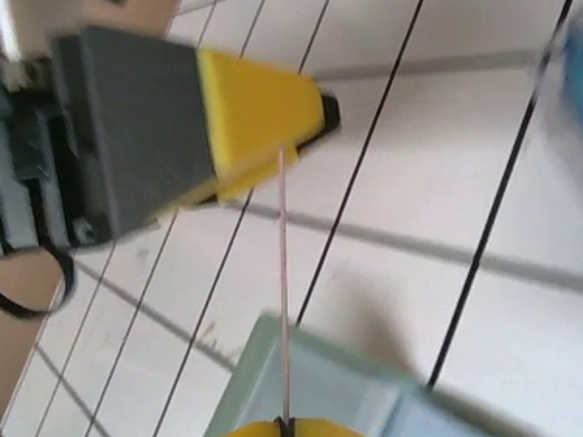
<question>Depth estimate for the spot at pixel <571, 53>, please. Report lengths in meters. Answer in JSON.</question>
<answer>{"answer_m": 0.215}</answer>
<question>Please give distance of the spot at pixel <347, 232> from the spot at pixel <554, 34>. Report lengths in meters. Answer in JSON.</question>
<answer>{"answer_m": 0.141}</answer>
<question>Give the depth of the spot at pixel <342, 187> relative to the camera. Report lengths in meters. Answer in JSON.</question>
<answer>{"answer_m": 0.361}</answer>
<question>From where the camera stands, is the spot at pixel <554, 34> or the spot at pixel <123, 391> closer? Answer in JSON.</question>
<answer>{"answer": "spot at pixel <554, 34>"}</answer>
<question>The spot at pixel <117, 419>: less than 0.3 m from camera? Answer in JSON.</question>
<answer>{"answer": false}</answer>
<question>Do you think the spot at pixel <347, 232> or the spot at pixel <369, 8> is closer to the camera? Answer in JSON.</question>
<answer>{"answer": "spot at pixel <347, 232>"}</answer>
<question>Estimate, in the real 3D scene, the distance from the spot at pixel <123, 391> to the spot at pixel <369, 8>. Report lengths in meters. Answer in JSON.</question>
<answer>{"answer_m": 0.335}</answer>
